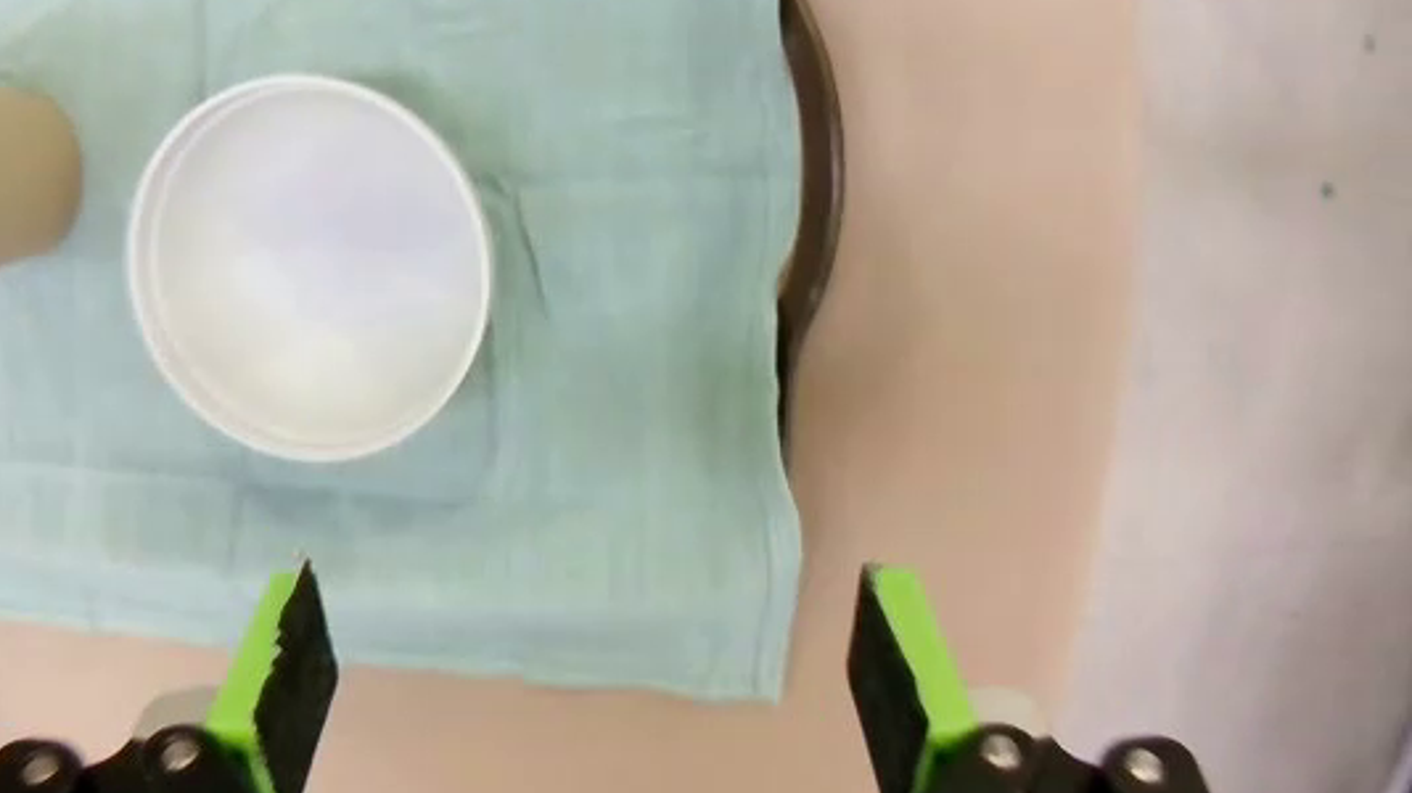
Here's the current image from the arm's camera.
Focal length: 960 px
From this photo, how wide is the white bowl at pixel column 308, row 263? Give it in centimeters. A rough figure will do.
=> The width of the white bowl at pixel column 308, row 263 is 12 cm.
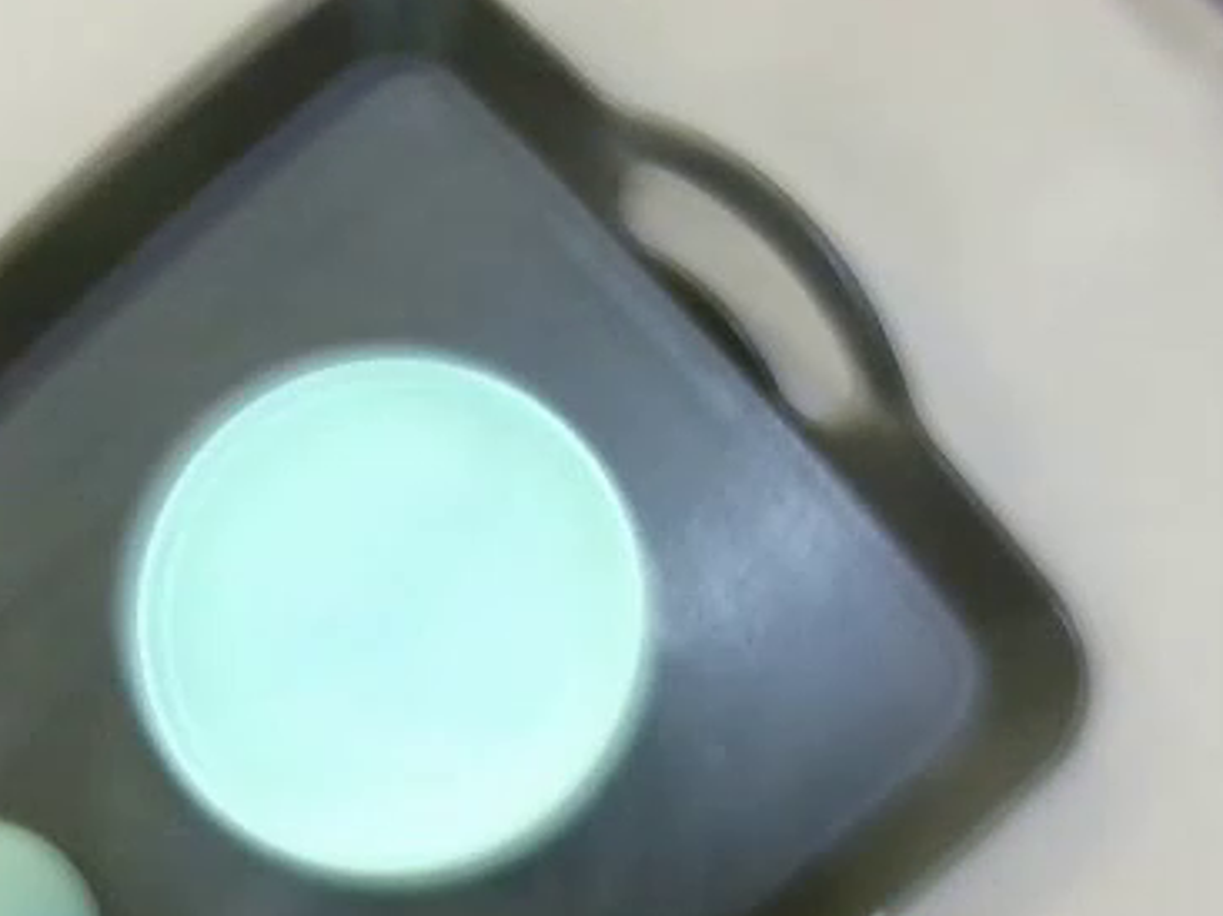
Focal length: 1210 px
From this photo, how wide is the pale green bowl at pixel column 385, row 616? Give it in centimeters. A rough figure will do.
=> The width of the pale green bowl at pixel column 385, row 616 is 11 cm.
